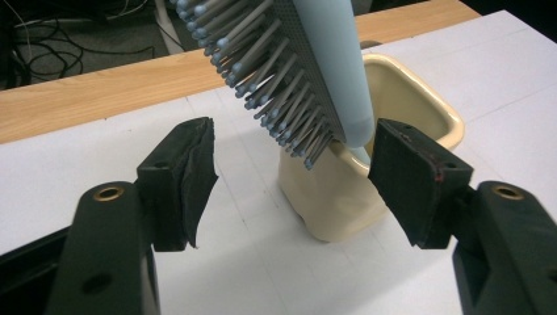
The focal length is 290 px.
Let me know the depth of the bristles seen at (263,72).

8.3 cm.

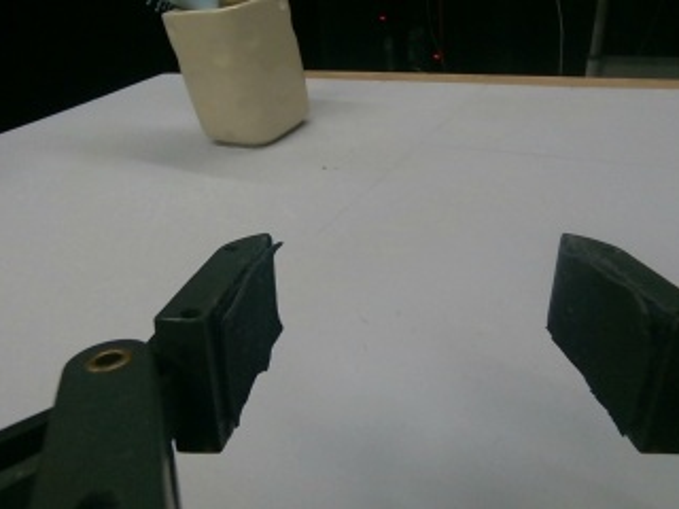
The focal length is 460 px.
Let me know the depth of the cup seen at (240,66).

35.3 cm.

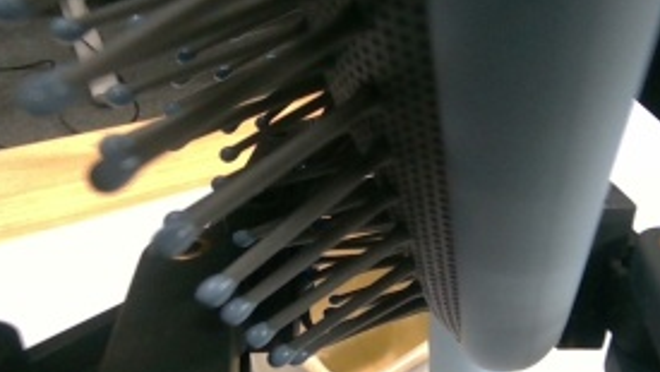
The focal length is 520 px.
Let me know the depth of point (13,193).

37.4 cm.

